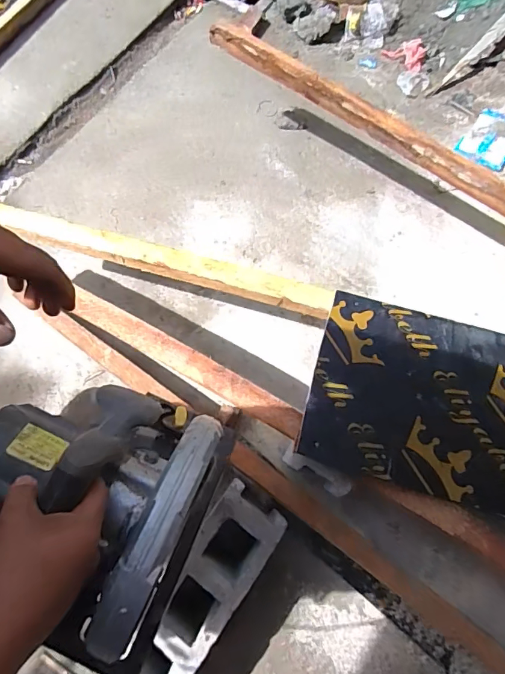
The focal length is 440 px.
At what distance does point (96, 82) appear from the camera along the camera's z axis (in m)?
1.252

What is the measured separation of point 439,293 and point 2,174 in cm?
119.3

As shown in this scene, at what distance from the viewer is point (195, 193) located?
3.778ft

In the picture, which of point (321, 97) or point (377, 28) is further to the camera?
point (377, 28)

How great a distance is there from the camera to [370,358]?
0.769 metres

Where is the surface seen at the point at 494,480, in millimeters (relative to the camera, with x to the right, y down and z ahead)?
(380, 224, 714)

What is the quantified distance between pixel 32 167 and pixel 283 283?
0.846 m

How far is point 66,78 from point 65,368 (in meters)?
0.856

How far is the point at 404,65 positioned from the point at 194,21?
2.132 feet

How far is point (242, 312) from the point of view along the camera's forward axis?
3.501 feet

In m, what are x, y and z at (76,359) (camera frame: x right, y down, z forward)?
(-0.415, 0.050, 1.031)

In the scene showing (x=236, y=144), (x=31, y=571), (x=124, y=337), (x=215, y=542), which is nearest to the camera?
(x=31, y=571)

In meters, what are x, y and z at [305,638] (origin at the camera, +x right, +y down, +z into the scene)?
(0.103, 0.592, 0.900)

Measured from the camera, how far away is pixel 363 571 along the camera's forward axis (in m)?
0.895

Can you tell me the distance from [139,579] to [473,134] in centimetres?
130.1

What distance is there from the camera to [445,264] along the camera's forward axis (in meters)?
1.112

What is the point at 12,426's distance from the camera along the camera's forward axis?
1.468 ft

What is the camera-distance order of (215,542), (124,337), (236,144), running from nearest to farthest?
(124,337) < (215,542) < (236,144)

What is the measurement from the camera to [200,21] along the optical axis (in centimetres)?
131.2

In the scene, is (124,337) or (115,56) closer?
(124,337)

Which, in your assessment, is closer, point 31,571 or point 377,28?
point 31,571

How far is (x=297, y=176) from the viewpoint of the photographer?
1.164m

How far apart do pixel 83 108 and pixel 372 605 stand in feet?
4.747
